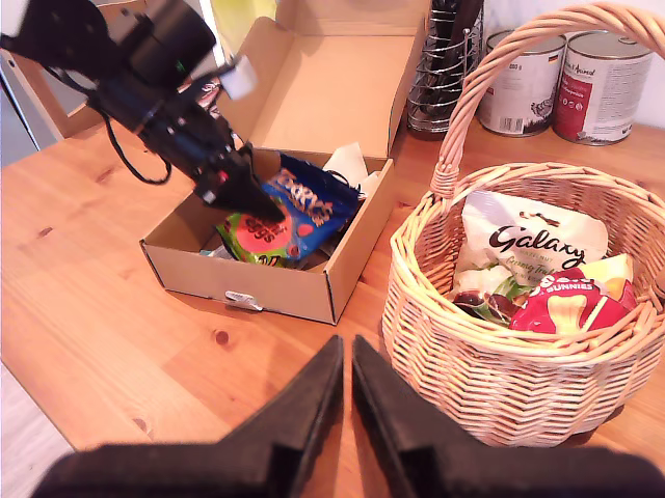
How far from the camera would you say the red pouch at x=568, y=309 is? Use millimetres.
Roughly 322mm.
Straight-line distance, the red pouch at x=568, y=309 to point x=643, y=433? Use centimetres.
Roughly 10.6cm.
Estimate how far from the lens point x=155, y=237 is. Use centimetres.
Roughly 46.5cm.
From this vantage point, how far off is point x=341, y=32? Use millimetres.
Roughly 644mm.
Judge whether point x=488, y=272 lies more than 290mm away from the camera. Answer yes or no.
Yes.
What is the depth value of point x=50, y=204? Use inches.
Roughly 25.5in.
